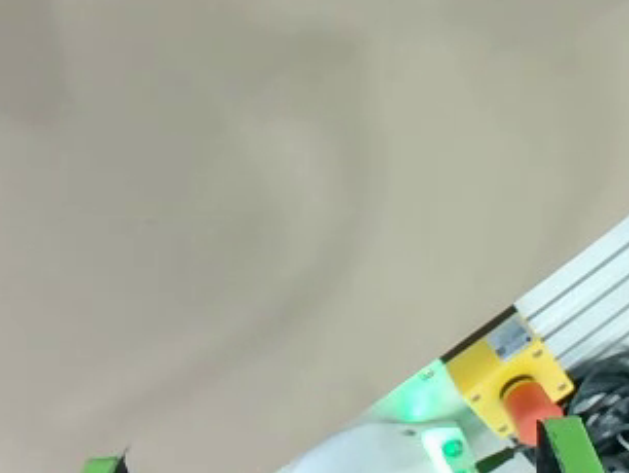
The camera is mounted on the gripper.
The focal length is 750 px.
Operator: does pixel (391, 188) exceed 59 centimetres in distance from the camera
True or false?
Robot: false
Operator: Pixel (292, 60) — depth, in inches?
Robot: 12.1 inches
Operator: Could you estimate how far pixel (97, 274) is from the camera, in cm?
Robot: 33.6 centimetres
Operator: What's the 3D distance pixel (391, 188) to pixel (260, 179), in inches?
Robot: 2.5 inches
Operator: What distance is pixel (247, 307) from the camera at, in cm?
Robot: 36.2 centimetres
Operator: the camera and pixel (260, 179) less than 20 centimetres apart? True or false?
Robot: false
